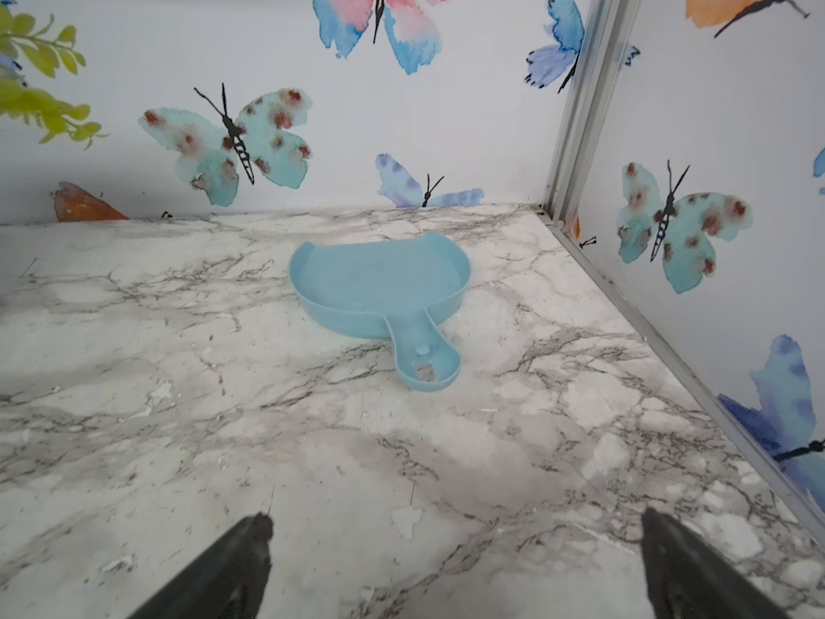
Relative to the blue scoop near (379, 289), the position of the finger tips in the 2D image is lower.
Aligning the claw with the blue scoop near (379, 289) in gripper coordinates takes 5.4 cm left and 2.8 cm down.
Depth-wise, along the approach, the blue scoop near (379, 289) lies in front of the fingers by 21.8 cm.
